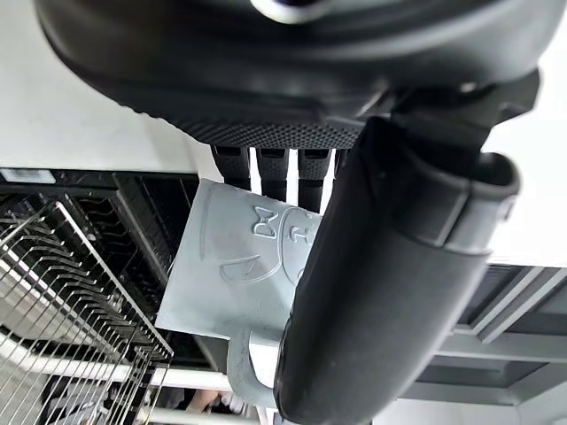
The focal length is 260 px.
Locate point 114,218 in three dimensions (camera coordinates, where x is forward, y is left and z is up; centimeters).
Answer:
(32.5, 22.4, 0.9)

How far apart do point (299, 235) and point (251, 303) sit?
3.6 centimetres

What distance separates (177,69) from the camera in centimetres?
4.2

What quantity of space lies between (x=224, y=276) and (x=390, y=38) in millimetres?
99

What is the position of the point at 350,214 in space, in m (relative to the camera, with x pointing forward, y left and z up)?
(0.046, -0.010, 0.002)

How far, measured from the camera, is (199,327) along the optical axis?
0.108 m

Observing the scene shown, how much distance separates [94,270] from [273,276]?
416 mm

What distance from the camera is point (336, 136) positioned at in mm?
79

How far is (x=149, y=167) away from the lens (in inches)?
9.77

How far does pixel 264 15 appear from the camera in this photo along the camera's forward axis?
0.118 feet

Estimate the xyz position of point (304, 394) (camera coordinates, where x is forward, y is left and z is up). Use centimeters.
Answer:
(6.4, -0.2, -4.1)

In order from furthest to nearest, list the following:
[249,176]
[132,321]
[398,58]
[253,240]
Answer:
[132,321]
[249,176]
[253,240]
[398,58]

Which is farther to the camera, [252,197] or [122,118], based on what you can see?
[122,118]

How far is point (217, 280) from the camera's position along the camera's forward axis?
11.1cm

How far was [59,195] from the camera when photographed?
12.08 inches

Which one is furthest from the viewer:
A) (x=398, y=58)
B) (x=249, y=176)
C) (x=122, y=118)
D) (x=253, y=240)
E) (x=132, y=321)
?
(x=132, y=321)

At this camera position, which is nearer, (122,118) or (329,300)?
(329,300)

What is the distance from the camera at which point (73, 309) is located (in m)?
0.455

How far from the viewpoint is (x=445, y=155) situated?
0.132 ft

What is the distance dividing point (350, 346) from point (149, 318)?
1.804 ft

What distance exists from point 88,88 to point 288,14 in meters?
0.243

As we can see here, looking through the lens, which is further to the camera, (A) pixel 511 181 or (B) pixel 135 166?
(B) pixel 135 166
